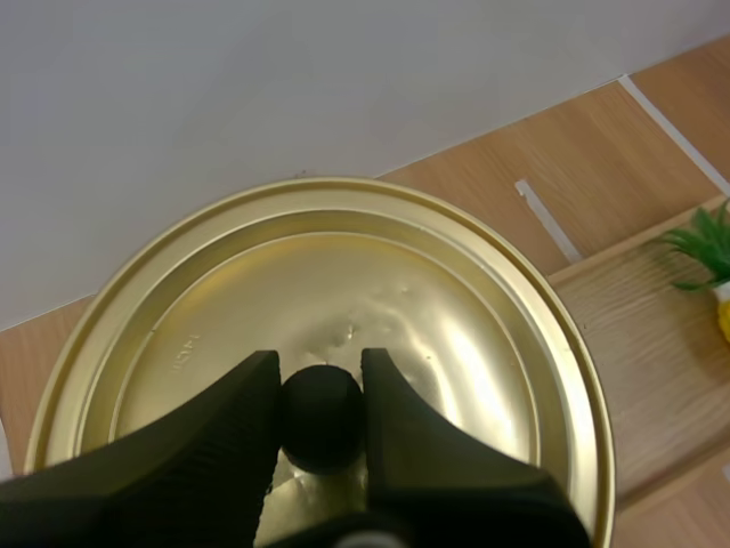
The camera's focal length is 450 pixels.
What's the 3D distance the spot at column 659, row 167 to the spot at column 702, row 414?
Best guess: 222 mm.
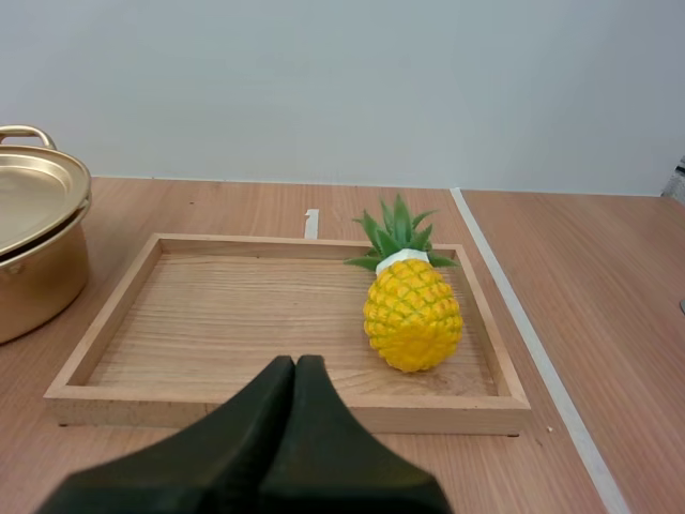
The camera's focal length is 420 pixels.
What's the 3D distance the spot at column 65, row 374 to the spot at column 367, row 162?
Best guess: 350 mm.
